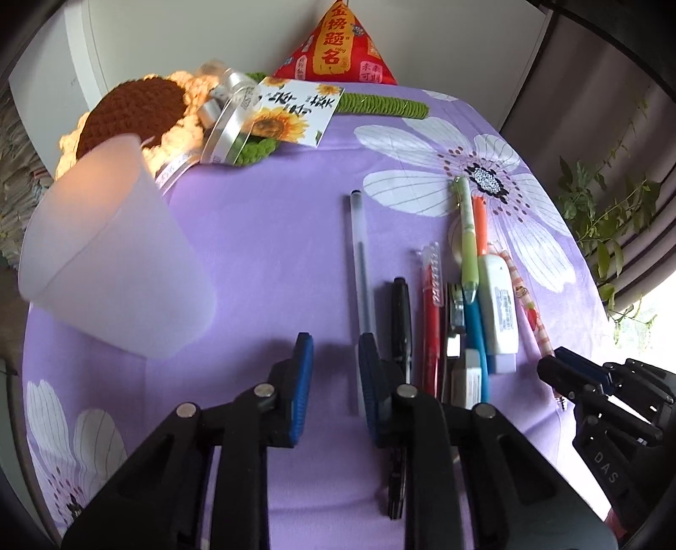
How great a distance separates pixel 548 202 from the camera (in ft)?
0.74

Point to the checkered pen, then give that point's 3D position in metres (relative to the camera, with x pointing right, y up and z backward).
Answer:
(528, 305), at (0.130, -0.020, -0.142)

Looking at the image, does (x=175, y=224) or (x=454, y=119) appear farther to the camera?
(x=454, y=119)

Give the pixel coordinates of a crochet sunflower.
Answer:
[131, 110]

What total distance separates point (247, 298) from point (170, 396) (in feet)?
0.25

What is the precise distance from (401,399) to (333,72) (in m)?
0.43

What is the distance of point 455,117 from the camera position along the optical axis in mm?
283

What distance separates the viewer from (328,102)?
20.8 cm

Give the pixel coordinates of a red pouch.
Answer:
(338, 47)

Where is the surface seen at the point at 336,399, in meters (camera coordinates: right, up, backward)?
(-0.002, -0.063, -0.123)

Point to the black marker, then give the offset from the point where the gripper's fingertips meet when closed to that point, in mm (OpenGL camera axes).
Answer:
(400,315), offset (34, 13, -9)

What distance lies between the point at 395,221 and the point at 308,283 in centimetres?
7.8

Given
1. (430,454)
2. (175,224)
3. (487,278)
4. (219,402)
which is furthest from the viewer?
(487,278)

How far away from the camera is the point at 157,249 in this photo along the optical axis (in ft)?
0.25

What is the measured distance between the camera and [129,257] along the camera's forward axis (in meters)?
0.06

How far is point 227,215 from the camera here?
168 mm

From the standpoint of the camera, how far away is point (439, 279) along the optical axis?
15.6cm

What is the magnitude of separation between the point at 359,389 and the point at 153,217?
0.399ft

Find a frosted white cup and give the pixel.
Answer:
(114,262)

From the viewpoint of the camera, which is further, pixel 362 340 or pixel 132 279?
pixel 362 340

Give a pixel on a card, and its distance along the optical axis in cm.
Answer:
(292, 110), 19.5 cm

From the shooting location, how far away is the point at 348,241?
16.8 centimetres

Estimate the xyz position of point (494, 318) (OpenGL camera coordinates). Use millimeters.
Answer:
(92, -25, -134)
